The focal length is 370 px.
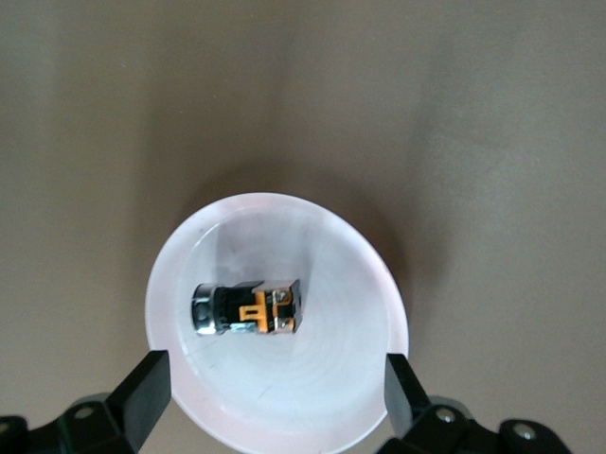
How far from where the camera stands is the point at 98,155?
286 millimetres

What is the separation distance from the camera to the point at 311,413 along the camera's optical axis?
25.8 cm

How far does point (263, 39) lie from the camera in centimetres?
24.0

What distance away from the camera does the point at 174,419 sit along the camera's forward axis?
0.297 metres

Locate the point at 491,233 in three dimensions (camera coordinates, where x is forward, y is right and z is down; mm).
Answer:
(218, 112, 3)

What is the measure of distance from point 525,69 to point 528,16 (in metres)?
0.028

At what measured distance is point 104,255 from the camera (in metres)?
0.297

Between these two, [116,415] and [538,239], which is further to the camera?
[538,239]

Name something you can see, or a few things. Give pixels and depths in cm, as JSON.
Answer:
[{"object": "pink plate", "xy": [322, 396], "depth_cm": 25.5}, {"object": "orange switch", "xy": [248, 307], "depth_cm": 22.2}]

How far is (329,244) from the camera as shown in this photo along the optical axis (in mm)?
240

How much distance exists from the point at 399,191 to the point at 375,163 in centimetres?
2.3

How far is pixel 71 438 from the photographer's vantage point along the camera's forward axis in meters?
0.096

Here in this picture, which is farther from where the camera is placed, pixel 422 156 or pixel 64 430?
pixel 422 156

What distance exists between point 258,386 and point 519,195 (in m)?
0.216

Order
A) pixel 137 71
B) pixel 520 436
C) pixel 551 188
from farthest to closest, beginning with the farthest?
pixel 137 71, pixel 551 188, pixel 520 436

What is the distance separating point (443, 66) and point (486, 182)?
7.2 cm

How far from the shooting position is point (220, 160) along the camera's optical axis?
259 millimetres

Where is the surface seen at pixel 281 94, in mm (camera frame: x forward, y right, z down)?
(241, -16, -89)
